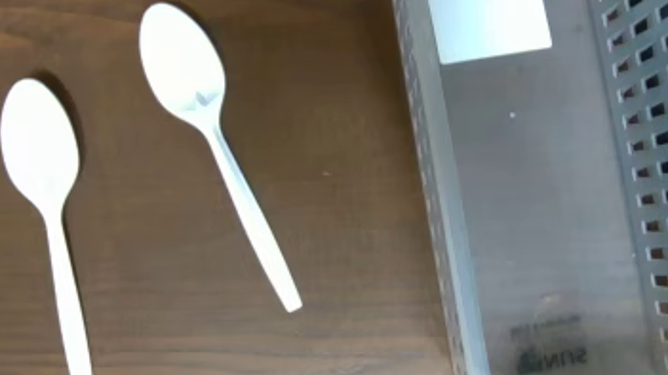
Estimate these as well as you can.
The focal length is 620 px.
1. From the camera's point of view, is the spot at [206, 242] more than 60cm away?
No
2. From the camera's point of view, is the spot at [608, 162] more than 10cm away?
Yes
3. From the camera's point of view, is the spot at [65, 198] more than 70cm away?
No
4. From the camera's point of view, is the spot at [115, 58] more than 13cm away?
Yes
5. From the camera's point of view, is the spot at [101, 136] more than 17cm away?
Yes
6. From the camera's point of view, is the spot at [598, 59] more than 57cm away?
No
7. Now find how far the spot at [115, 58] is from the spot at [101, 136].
Approx. 4.2cm
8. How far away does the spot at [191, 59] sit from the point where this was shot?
Approx. 31.3cm
